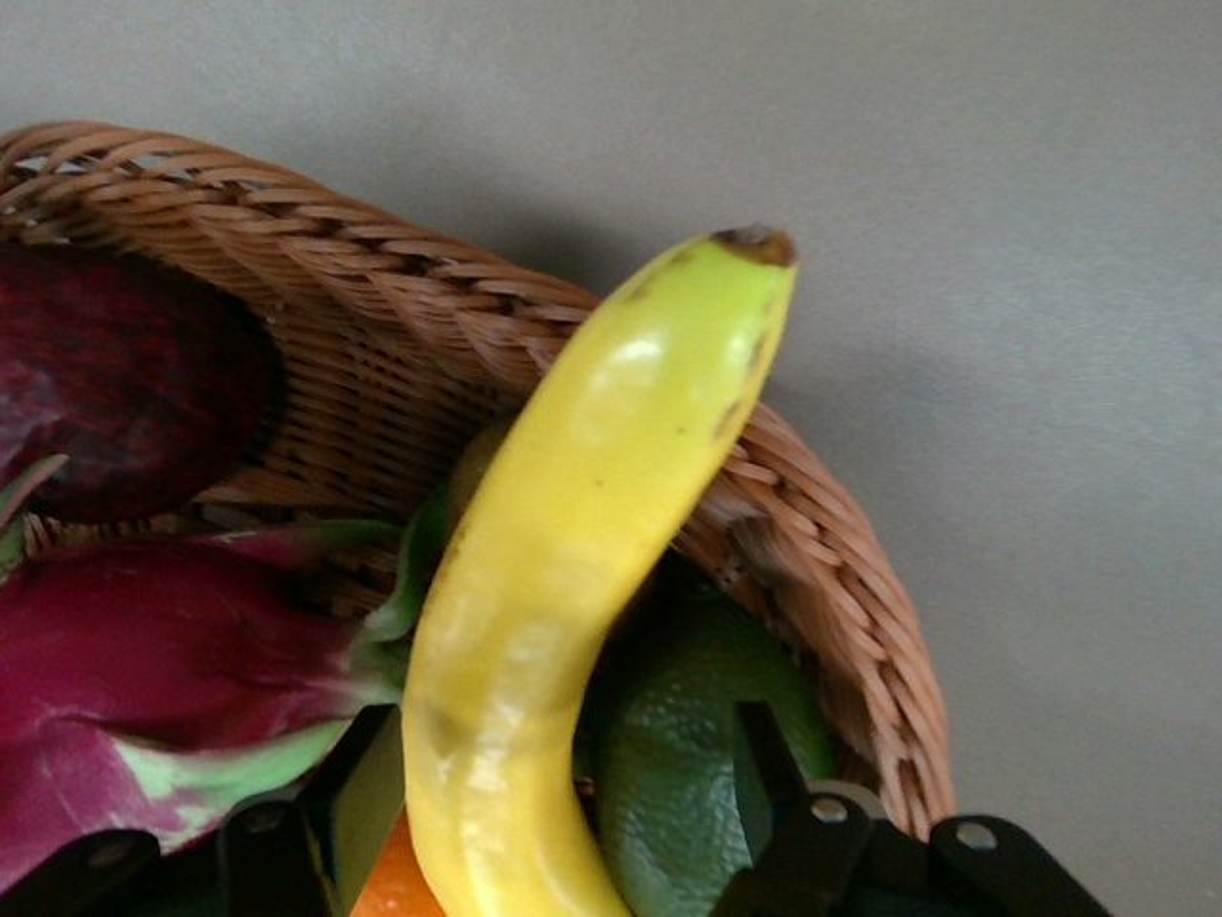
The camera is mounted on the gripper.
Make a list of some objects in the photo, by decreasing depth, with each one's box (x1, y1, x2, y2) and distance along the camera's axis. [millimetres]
brown wicker basket: [0, 122, 953, 835], 215 mm
dark purple fruit: [0, 243, 269, 523], 186 mm
pink dragon fruit: [0, 457, 420, 892], 175 mm
yellow banana: [403, 227, 796, 917], 124 mm

